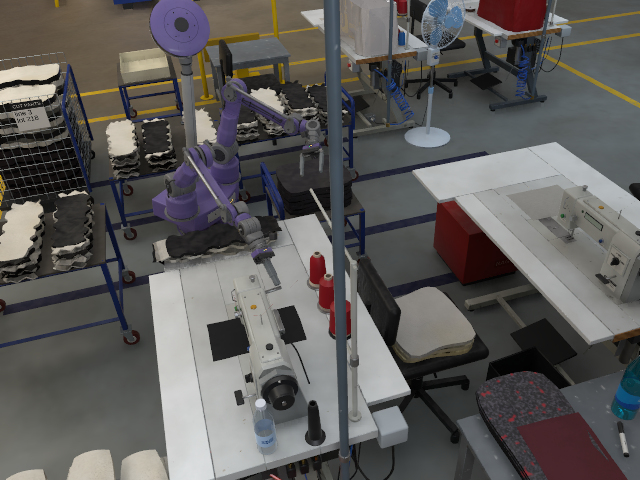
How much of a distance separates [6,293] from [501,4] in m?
4.54

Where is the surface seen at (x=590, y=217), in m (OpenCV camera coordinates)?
(1.115, -0.093, 2.366)

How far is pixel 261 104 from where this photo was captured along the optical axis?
2.59 metres

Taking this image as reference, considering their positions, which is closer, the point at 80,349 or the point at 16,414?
the point at 16,414

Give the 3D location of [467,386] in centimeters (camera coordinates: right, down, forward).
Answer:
(73.3, 72.8, 285.0)

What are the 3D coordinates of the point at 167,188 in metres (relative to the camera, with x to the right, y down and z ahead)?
(-0.703, -0.238, 2.647)

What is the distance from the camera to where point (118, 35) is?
7.92 m

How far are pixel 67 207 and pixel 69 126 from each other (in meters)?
1.11

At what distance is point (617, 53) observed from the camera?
655.4 centimetres

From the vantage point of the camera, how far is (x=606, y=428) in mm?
2040

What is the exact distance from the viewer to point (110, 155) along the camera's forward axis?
12.151ft

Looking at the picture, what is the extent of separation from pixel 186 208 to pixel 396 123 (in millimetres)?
2979

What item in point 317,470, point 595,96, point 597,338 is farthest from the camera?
point 595,96

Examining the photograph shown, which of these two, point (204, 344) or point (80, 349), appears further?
point (80, 349)

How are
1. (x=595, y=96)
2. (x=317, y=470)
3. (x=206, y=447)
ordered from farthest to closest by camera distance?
(x=595, y=96) → (x=317, y=470) → (x=206, y=447)

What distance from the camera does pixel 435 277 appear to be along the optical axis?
3569 millimetres

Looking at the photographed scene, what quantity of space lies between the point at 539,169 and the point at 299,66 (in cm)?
414.0

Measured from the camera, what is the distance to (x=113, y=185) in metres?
3.75

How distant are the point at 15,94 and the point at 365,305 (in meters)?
3.13

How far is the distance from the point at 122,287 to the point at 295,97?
6.267ft

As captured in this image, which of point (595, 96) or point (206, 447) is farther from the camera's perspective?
point (595, 96)

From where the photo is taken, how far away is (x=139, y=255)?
12.729 feet

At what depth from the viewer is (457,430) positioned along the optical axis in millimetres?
2610
